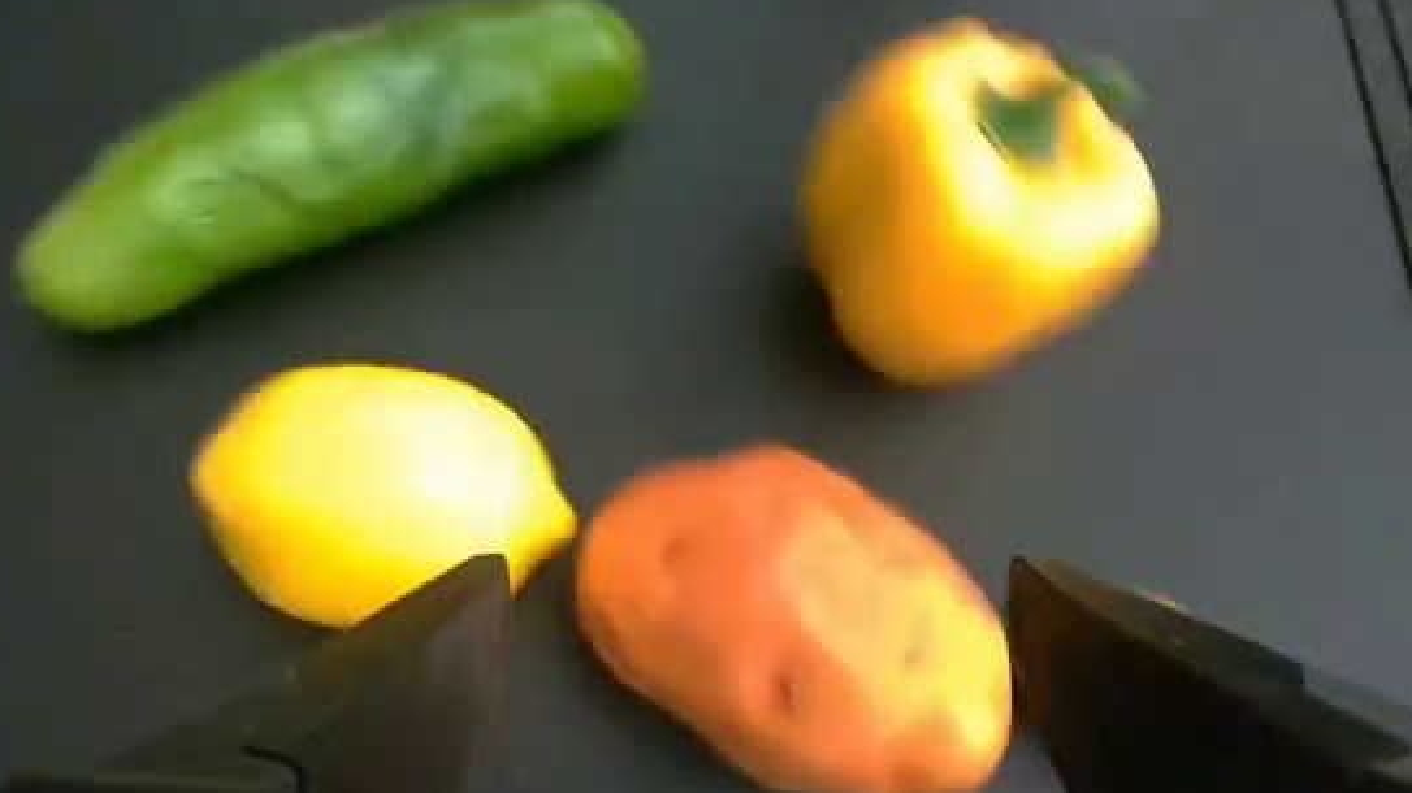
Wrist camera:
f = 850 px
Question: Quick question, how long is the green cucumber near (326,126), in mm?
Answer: Somewhere around 156 millimetres.

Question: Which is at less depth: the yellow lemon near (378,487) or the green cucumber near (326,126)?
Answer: The yellow lemon.

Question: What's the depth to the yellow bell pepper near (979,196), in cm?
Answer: About 17.5 centimetres.

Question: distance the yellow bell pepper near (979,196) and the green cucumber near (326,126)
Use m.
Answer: About 0.143 metres apart.

